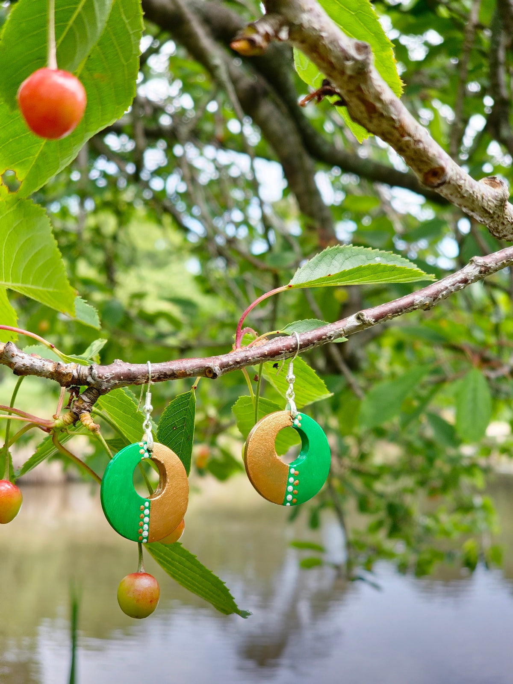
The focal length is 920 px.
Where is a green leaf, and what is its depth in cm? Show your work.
Location: (355, 268)
Edges: (294, 273), (431, 275)
Apparent span = √((431 - 294)² + (275 - 273)²) = 137 px
Actual span ≈ 4.8 cm
Distance = focal length · actual span / apparent span = 920 · 4.8 / 137 = 32.2 cm
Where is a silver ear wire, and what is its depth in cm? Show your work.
Location: (148, 413)
Edges: (148, 361), (148, 451)
Apparent span = 451 - 361 = 90 px
Actual span ≈ 3.0 cm
Distance = focal length · actual span / apparent span = 920 · 3.0 / 90 = 30.7 cm
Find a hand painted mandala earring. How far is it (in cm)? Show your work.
Location: (137, 506)
Edges: (142, 542), (149, 362)
Apparent span = √((149 - 142)² + (542 - 362)²) = 180 px
Actual span ≈ 5.7 cm
Distance = focal length · actual span / apparent span = 920 · 5.7 / 180 = 29.1 cm
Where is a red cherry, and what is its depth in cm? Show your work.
Location: (52, 102)
Edges: (44, 68), (60, 137)
Apparent span = √((60 - 44)² + (137 - 68)²) = 71 px
Actual span ≈ 1.9 cm
Distance = focal length · actual span / apparent span = 920 · 1.9 / 71 = 24.6 cm
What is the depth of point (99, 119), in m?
0.302
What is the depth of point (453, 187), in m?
0.288
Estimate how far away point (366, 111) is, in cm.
25.7
